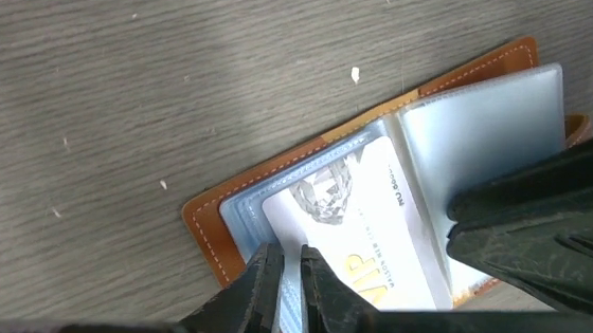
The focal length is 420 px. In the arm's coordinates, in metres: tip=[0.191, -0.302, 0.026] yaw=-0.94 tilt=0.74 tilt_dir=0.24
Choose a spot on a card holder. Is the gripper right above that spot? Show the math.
Card holder: pixel (517, 56)
Where the gripper would land: (284, 252)
Offset right in the picture ~ 0.103 m
Offset up in the picture ~ 0.075 m
Picture right, in the arm's axes = (cos(yaw), sin(yaw)) = (cos(-0.94), sin(-0.94)) = (0.590, -0.808)
Picture up, in the arm's axes = (-sin(yaw), cos(yaw)) = (0.808, 0.590)
Move = offset right * picture right + offset up * picture up = 0.103 * (0.590, -0.808) + 0.075 * (0.808, 0.590) = (0.121, -0.039) m
Goal = tip + move = (0.191, -0.302) + (0.121, -0.039) = (0.312, -0.341) m
Distance to move = sqrt(0.121**2 + (-0.039)**2) = 0.127 m
Lined up (within 0.02 m)? 0.127 >= 0.02, so no
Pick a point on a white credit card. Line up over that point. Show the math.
White credit card: pixel (353, 209)
Where the gripper would land: (284, 252)
Offset right in the picture ~ 0.026 m
Offset up in the picture ~ 0.014 m
Picture right, in the arm's axes = (cos(yaw), sin(yaw)) = (cos(-0.94), sin(-0.94)) = (0.590, -0.808)
Picture up, in the arm's axes = (-sin(yaw), cos(yaw)) = (0.808, 0.590)
Move = offset right * picture right + offset up * picture up = 0.026 * (0.590, -0.808) + 0.014 * (0.808, 0.590) = (0.027, -0.013) m
Goal = tip + move = (0.191, -0.302) + (0.027, -0.013) = (0.218, -0.315) m
Distance to move = sqrt(0.027**2 + (-0.013)**2) = 0.030 m
Lined up to begin with (within 0.02 m)? 0.030 >= 0.02, so no
